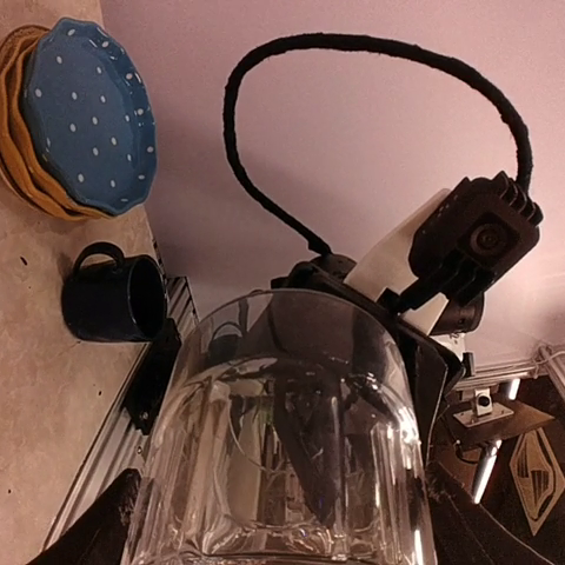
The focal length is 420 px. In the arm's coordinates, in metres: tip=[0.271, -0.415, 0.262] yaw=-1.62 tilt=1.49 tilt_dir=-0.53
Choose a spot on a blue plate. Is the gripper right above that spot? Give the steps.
Blue plate: pixel (86, 105)
Spot straight below the gripper: left of the image
Error right in the image ≈ 0.034 m
Error up in the image ≈ 0.320 m
Image right, in the arm's axes = (cos(yaw), sin(yaw)) = (cos(-1.62), sin(-1.62)) = (-0.049, -0.999)
Image up, in the arm's axes = (-sin(yaw), cos(yaw)) = (0.999, -0.049)
Move = error right × image right + error up × image up = 0.034 × (-0.049, -0.999) + 0.320 × (0.999, -0.049) = (0.318, -0.050) m
New position = tip + move = (0.271, -0.415) + (0.318, -0.050) = (0.589, -0.465) m
Length of the move = √(0.318² + (-0.050)²) = 0.322 m
Lined up (within 0.02 m)? 0.322 ≥ 0.02, so no
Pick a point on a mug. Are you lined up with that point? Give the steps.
Mug: pixel (114, 300)
Spot straight below the gripper: left of the image
Error right in the image ≈ 0.174 m
Error up in the image ≈ 0.195 m
Image right, in the arm's axes = (cos(yaw), sin(yaw)) = (cos(-1.62), sin(-1.62)) = (-0.049, -0.999)
Image up, in the arm's axes = (-sin(yaw), cos(yaw)) = (0.999, -0.049)
Move = error right × image right + error up × image up = 0.174 × (-0.049, -0.999) + 0.195 × (0.999, -0.049) = (0.186, -0.183) m
New position = tip + move = (0.271, -0.415) + (0.186, -0.183) = (0.457, -0.598) m
Length of the move = √(0.186² + (-0.183)²) = 0.261 m
Lined up (within 0.02 m)? 0.261 ≥ 0.02, so no
